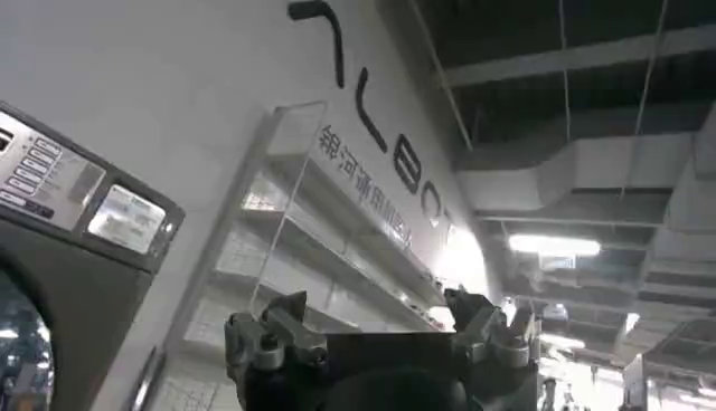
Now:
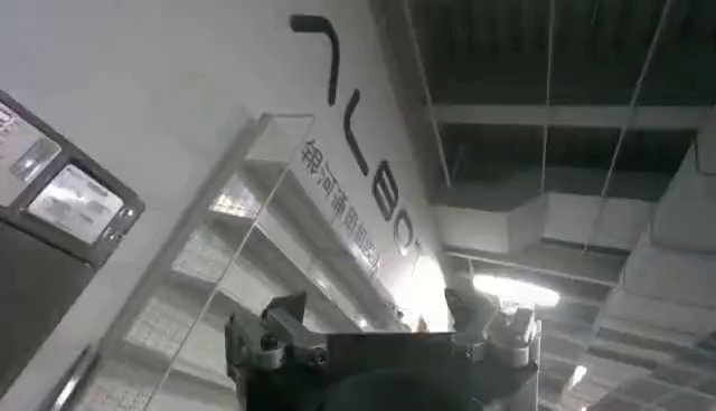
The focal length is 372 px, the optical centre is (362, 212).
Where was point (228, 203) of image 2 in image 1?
[257, 200]
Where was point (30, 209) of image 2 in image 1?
[90, 230]
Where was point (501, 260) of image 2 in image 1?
[534, 217]
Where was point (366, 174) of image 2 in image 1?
[385, 151]
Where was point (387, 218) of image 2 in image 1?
[413, 191]
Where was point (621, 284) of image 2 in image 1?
[667, 224]
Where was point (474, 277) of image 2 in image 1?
[510, 238]
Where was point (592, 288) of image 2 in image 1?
[635, 232]
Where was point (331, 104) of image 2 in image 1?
[341, 87]
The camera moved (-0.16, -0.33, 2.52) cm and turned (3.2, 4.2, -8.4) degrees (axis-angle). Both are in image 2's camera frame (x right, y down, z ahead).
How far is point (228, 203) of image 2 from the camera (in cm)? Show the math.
Same point in image 1: (257, 200)
Lens distortion: small
Corrected for the turn = (257, 200) rotated by (-3.2, -4.2, 8.4) degrees = (229, 203)
Parallax in x = 229 − 228 = 1 px, too small to triangulate
Estimated depth ≈ 194.0 cm
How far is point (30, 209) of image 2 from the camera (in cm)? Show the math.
Same point in image 1: (90, 230)
Lens distortion: small
Corrected for the turn = (90, 230) rotated by (-3.2, -4.2, 8.4) degrees = (44, 208)
Parallax in x = 44 − 30 = 14 px
Pixels from centre = 44 − 362 = -318 px
Depth = (focal length × move right − pixels from centre × move ahead) ÷ parallax = (372 × (-0.16) − (-318) × 2.52) ÷ 14 = (-59.52 − (-801.36)) ÷ 14 = 741.84 ÷ 14 = 53.0 cm
